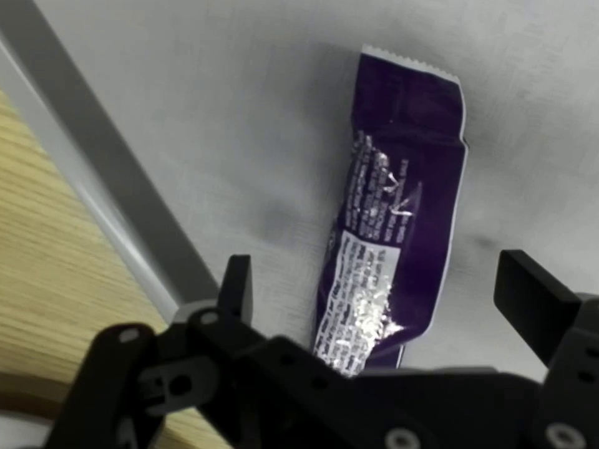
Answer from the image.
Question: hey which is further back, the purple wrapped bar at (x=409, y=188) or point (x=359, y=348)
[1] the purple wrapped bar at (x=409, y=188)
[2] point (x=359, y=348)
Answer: 2

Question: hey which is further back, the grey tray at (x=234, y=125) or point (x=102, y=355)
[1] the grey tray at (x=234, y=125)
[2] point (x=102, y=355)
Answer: 1

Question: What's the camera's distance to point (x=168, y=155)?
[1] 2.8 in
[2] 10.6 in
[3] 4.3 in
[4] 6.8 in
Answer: 4

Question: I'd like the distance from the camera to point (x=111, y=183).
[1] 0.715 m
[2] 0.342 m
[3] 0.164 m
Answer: 3

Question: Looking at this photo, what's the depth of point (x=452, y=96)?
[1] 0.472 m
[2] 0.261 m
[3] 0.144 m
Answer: 3

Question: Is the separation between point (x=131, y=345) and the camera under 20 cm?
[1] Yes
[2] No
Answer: 1

